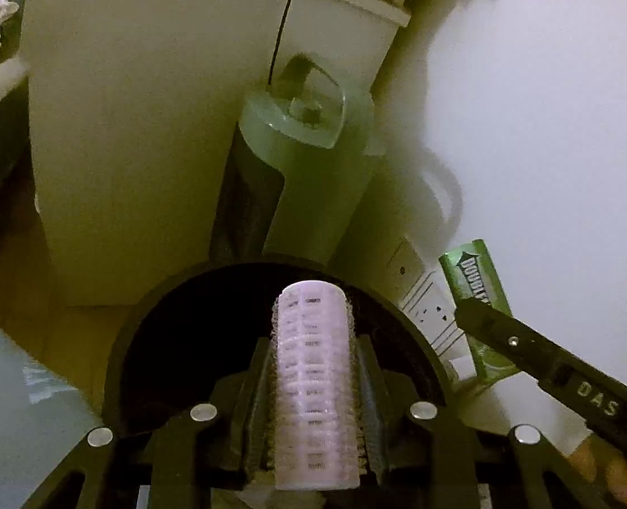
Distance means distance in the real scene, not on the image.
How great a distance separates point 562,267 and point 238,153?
1.391ft

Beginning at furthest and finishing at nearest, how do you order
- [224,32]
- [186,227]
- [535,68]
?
[186,227] → [224,32] → [535,68]

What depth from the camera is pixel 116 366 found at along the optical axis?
0.625ft

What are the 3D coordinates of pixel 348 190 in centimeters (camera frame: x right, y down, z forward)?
(4.4, -8.1, 42.9)

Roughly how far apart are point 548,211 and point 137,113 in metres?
0.566

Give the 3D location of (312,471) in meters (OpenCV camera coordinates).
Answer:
(0.000, 0.060, 0.082)

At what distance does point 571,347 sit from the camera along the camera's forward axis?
0.966 feet

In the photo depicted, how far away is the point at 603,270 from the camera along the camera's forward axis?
26.8cm

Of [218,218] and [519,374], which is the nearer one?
[519,374]

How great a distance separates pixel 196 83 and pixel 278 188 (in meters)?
0.222

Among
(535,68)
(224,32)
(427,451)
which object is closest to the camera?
(427,451)

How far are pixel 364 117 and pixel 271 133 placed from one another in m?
0.103

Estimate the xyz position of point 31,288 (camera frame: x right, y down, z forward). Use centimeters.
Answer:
(-68.5, 7.8, 63.1)

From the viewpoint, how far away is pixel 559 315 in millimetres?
313

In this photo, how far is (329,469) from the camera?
0.270 ft

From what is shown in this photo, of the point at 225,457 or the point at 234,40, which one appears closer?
the point at 225,457

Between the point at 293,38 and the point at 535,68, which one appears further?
the point at 293,38

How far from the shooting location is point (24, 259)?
26.27 inches

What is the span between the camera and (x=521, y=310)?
35.8cm

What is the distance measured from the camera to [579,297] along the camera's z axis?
0.292m

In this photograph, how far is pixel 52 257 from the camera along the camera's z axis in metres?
0.557

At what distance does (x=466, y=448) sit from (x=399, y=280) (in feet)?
1.606

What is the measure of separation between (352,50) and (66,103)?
1.489ft
